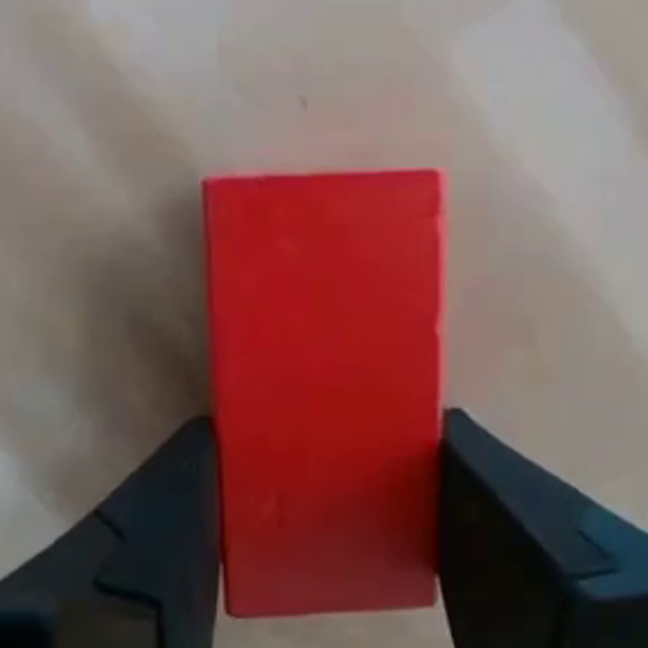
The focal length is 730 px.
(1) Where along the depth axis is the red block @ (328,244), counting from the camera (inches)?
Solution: Approx. 3.4 in
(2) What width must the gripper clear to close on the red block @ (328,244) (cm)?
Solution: Approx. 2.8 cm
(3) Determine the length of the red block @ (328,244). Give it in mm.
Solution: Approx. 56 mm
